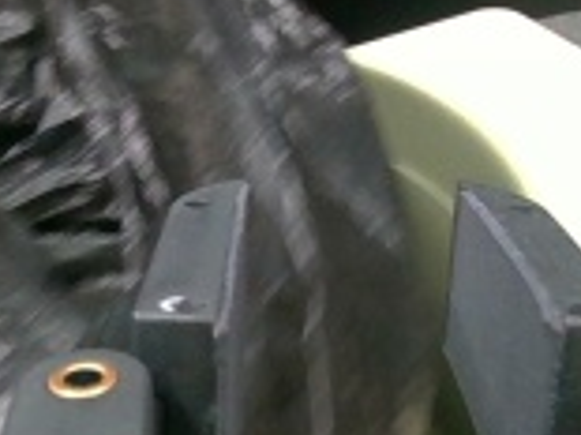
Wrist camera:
In this photo, does the spot at x=526, y=316 lie less than 37 mm from the point the shot was taken from?
no
what is distance of the spot at x=515, y=418 to the camera
Reply in plain English.
That's 84 mm.
What's the camera depth reading for the spot at x=567, y=369? Reply in plain English.
About 74 mm from the camera.
What distance is there between the spot at x=567, y=369 and the spot at x=530, y=84? Reply in plain English.
Just about 574 mm.
What's the range from the camera to the spot at x=324, y=5? Reply in plain English.
I'd estimate 1420 mm.
